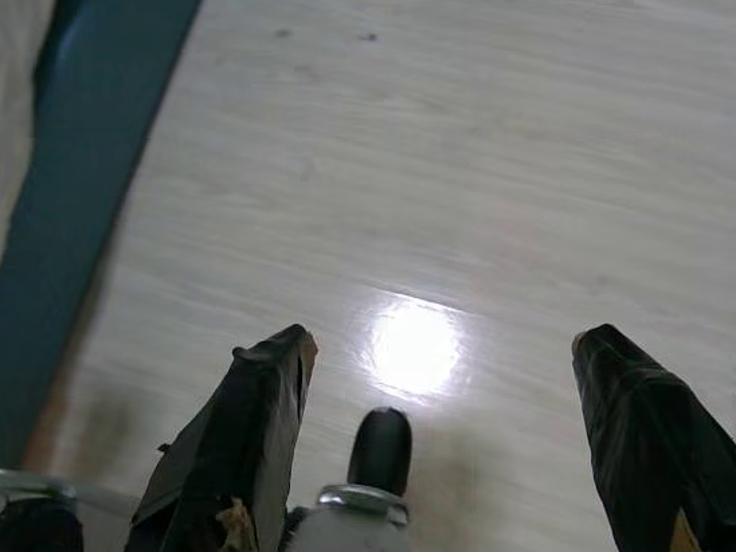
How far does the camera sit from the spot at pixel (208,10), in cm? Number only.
83.0
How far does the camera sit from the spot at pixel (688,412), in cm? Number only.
7.2
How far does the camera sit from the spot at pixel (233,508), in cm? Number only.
6.4
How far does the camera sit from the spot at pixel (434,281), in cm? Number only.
68.1
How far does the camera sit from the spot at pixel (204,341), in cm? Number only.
71.4
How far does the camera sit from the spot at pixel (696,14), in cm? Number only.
80.4
